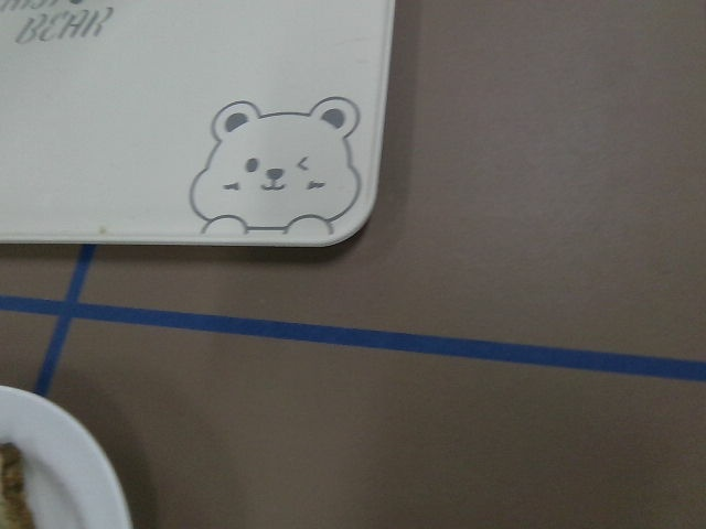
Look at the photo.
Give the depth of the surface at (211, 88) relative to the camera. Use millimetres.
359 mm

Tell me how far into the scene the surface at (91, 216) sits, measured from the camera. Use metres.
0.34 m

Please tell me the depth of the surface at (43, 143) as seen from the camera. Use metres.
0.37 m

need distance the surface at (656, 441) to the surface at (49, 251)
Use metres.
0.38 m

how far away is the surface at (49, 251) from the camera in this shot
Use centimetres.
34 cm

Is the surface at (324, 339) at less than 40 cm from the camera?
yes

